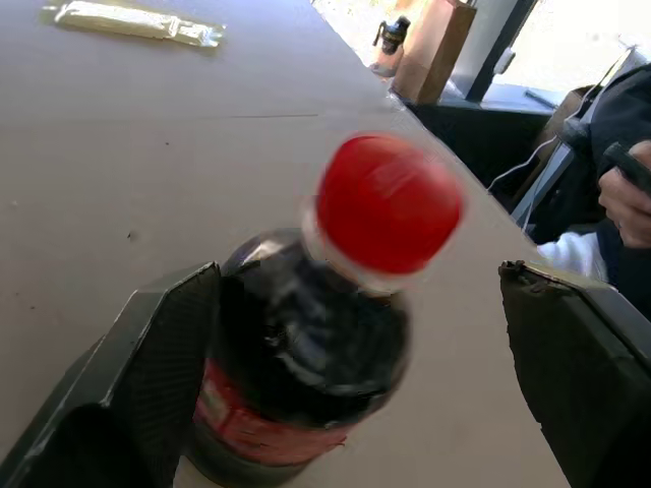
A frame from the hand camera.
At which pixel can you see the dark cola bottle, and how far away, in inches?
305,356, 3.5in
